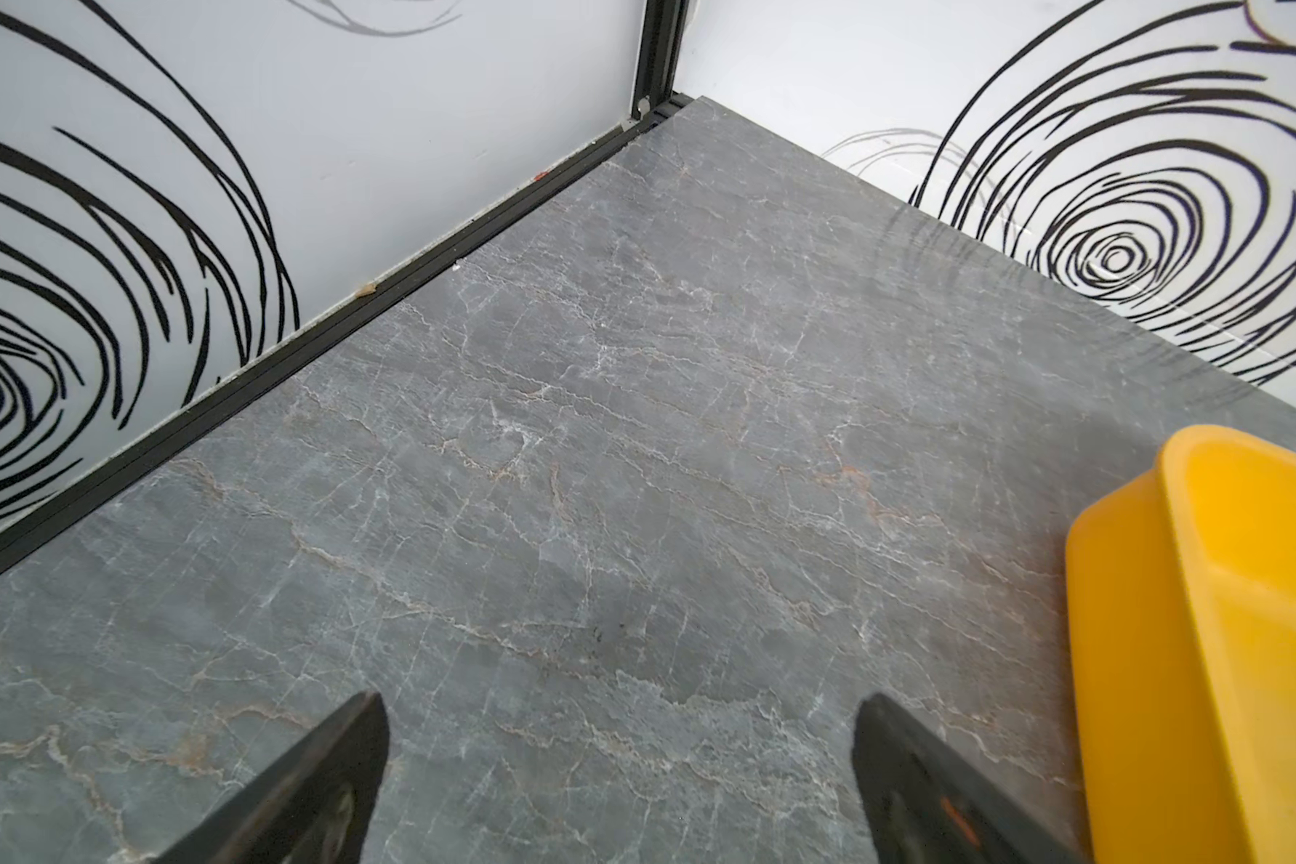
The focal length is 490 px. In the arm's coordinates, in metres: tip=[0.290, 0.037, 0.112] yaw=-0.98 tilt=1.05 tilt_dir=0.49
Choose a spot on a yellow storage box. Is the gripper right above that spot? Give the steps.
Yellow storage box: at (1173, 596)
Spot straight below the gripper: (571, 738)
Error right in the image ≈ 0.225 m
Error up in the image ≈ 0.042 m
Image right, in the arm's axes = (cos(yaw), sin(yaw)) = (cos(-0.98), sin(-0.98)) = (0.557, -0.830)
Image up, in the arm's axes = (-sin(yaw), cos(yaw)) = (0.830, 0.557)
Move = error right * image right + error up * image up = 0.225 * (0.557, -0.830) + 0.042 * (0.830, 0.557) = (0.160, -0.163) m
New position = tip + move = (0.290, 0.037) + (0.160, -0.163) = (0.450, -0.126) m
Distance to move = sqrt(0.160^2 + (-0.163)^2) = 0.228 m
Lined up (within 0.02 m)? 0.228 >= 0.02, so no
